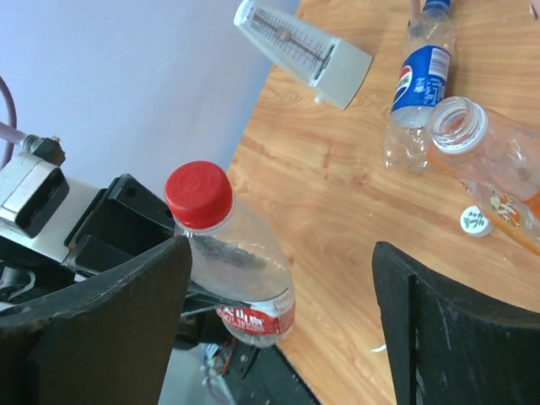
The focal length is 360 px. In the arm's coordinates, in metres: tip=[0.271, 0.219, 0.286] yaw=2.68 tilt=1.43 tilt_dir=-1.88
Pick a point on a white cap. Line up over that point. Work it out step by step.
White cap: at (475, 221)
Going straight down, the gripper lands at: (522, 318)
Offset right in the picture ≈ -0.013 m
Offset up in the picture ≈ 0.092 m
Picture right, in the arm's axes = (cos(yaw), sin(yaw)) = (cos(2.68), sin(2.68)) = (-0.895, 0.445)
Picture up, in the arm's axes = (-sin(yaw), cos(yaw)) = (-0.445, -0.895)
Move = offset right × picture right + offset up × picture up = -0.013 × (-0.895, 0.445) + 0.092 × (-0.445, -0.895) = (-0.029, -0.088) m
New position = tip + move = (0.271, 0.219) + (-0.029, -0.088) = (0.242, 0.131) m
Distance to move = √((-0.029)² + (-0.088)²) = 0.093 m
Lined up already (within 0.02 m)? 0.093 ≥ 0.02, so no
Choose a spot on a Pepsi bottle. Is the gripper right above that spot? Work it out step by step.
Pepsi bottle: at (418, 84)
Going straight down, the gripper lands at: (522, 318)
Offset right in the picture ≈ -0.022 m
Offset up in the picture ≈ 0.251 m
Picture right, in the arm's axes = (cos(yaw), sin(yaw)) = (cos(2.68), sin(2.68)) = (-0.895, 0.445)
Picture up, in the arm's axes = (-sin(yaw), cos(yaw)) = (-0.445, -0.895)
Move = offset right × picture right + offset up × picture up = -0.022 × (-0.895, 0.445) + 0.251 × (-0.445, -0.895) = (-0.092, -0.234) m
New position = tip + move = (0.271, 0.219) + (-0.092, -0.234) = (0.179, -0.015) m
Distance to move = √((-0.092)² + (-0.234)²) = 0.251 m
Lined up (within 0.02 m)? 0.251 ≥ 0.02, so no
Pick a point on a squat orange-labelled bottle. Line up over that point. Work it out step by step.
Squat orange-labelled bottle: at (531, 180)
Going straight down, the gripper lands at: (522, 318)
Offset right in the picture ≈ 0.069 m
Offset up in the picture ≈ 0.048 m
Picture right, in the arm's axes = (cos(yaw), sin(yaw)) = (cos(2.68), sin(2.68)) = (-0.895, 0.445)
Picture up, in the arm's axes = (-sin(yaw), cos(yaw)) = (-0.445, -0.895)
Move = offset right × picture right + offset up × picture up = 0.069 × (-0.895, 0.445) + 0.048 × (-0.445, -0.895) = (-0.083, -0.012) m
New position = tip + move = (0.271, 0.219) + (-0.083, -0.012) = (0.188, 0.207) m
Distance to move = √((-0.083)² + (-0.012)²) = 0.084 m
Lined up already (within 0.02 m)? 0.084 ≥ 0.02, so no
